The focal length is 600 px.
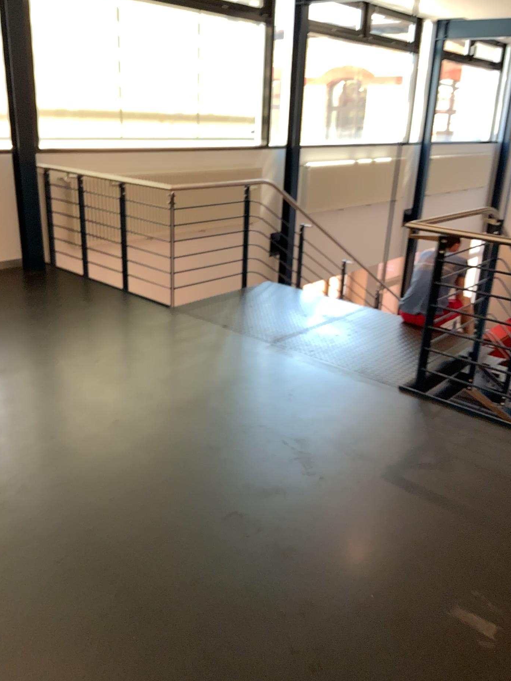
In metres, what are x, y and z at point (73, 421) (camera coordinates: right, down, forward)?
(-0.94, 0.42, 3.08)

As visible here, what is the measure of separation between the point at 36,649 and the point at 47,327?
2.88 meters

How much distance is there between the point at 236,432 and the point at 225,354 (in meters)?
1.04

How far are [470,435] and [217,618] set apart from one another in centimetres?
177

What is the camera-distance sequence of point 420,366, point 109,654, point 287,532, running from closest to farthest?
point 109,654 < point 287,532 < point 420,366

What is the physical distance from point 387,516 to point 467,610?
52 cm

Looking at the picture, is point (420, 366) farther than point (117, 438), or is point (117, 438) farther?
point (420, 366)

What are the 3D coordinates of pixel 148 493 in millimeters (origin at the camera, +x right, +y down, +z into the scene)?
(-455, 650, 2536)

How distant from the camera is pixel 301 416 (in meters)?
3.26

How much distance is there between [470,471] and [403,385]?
952 mm

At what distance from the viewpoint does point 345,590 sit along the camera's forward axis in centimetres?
207

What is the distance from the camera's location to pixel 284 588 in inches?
81.4

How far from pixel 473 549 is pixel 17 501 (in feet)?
5.94

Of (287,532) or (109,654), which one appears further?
(287,532)

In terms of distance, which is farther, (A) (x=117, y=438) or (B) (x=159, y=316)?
(B) (x=159, y=316)

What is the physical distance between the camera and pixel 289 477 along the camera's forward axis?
8.86ft

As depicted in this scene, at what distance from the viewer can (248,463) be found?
2795 millimetres

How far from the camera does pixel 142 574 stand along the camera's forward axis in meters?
2.09

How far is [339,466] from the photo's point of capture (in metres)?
2.81

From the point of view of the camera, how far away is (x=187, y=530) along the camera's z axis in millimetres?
2326

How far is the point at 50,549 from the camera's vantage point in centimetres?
219

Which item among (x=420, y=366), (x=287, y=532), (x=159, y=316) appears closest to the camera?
(x=287, y=532)

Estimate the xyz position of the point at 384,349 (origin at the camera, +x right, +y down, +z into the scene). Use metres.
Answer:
(0.91, 0.06, 4.24)
